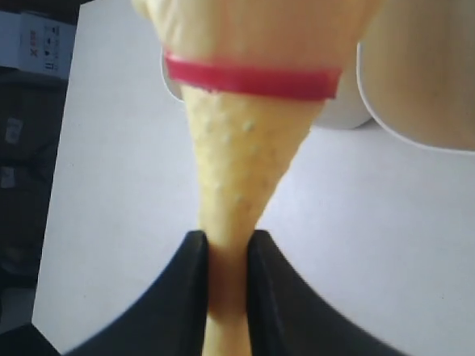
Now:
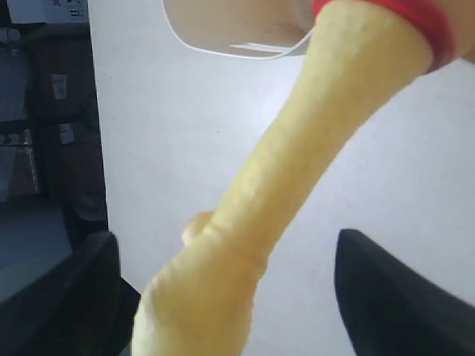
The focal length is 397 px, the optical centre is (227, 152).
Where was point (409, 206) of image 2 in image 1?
[343, 268]
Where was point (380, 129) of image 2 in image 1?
[324, 199]
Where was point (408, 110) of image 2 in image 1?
[348, 185]
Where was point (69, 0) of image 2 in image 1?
[47, 53]
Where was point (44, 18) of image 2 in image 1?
[17, 64]
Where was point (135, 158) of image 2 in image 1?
[87, 207]
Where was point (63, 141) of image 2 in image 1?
[2, 185]
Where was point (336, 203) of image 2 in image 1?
hidden
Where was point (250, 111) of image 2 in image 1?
hidden
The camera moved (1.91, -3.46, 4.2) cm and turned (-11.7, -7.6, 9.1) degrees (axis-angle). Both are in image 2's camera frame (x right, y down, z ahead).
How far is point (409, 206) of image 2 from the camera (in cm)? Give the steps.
Same point in image 1: (343, 268)
Lens distortion: small
Corrected for the turn = (343, 268) rotated by (11.7, 7.6, -9.1) degrees = (409, 164)
Parallax in y = 164 - 206 = -42 px
Pixels from centre = 164 - 152 = 12 px
Depth = (focal length * move down - pixels from centre * move ahead) / parallax = (397 * (-3.46) - 12 * 4.2) / (-42) = (-1373.62 - 50.4) / (-42) = -1424.02 / (-42) = 33.9 cm
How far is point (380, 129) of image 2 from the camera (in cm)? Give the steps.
Same point in image 1: (324, 199)
Lens distortion: small
Corrected for the turn = (324, 199) rotated by (11.7, 7.6, -9.1) degrees = (382, 97)
Parallax in y = 97 - 129 = -32 px
Pixels from centre = 97 - 152 = -55 px
Depth = (focal length * move down - pixels from centre * move ahead) / parallax = (397 * (-3.46) - (-55) * 4.2) / (-32) = (-1373.62 - (-231)) / (-32) = -1142.62 / (-32) = 35.7 cm
